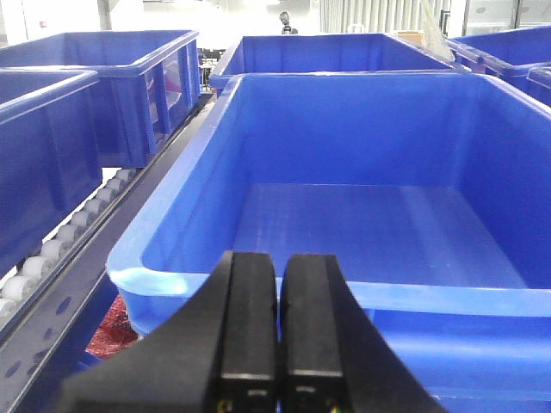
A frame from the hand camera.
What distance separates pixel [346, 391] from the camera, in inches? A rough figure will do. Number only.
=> 3
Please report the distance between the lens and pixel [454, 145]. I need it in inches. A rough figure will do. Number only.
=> 22
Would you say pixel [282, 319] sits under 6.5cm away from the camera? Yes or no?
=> no
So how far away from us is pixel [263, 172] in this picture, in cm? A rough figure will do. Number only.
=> 62
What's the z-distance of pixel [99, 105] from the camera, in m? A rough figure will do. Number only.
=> 0.62
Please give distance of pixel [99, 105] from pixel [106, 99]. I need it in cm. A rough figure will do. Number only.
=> 2
